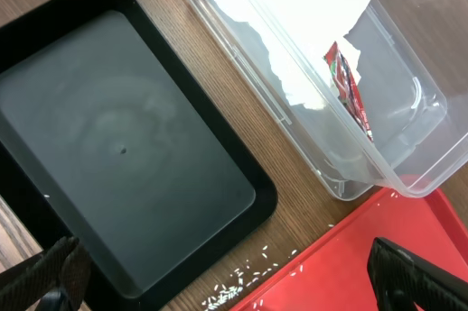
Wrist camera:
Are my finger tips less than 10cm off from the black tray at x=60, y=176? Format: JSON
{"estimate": false}
